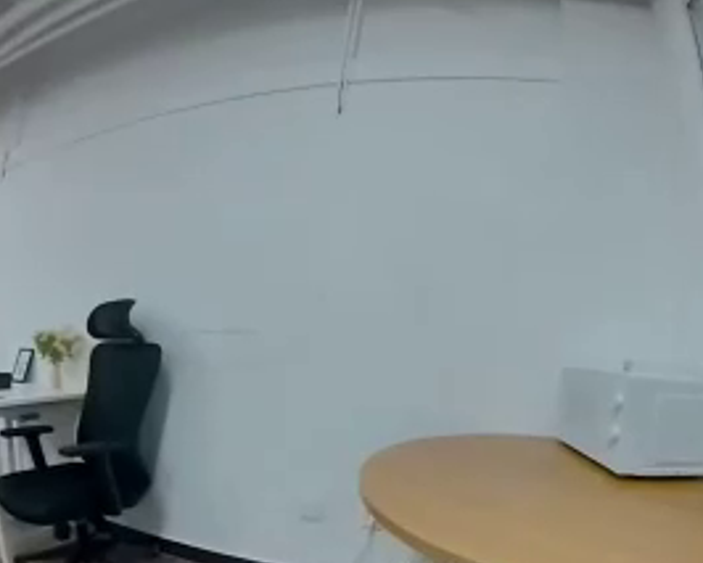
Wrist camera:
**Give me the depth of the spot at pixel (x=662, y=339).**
112.6 cm

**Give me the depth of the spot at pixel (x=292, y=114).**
171.3 cm

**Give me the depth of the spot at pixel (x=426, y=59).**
158.5 cm

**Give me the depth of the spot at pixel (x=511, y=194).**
138.1 cm

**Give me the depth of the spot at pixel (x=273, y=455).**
147.9 cm

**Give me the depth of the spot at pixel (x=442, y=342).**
135.9 cm

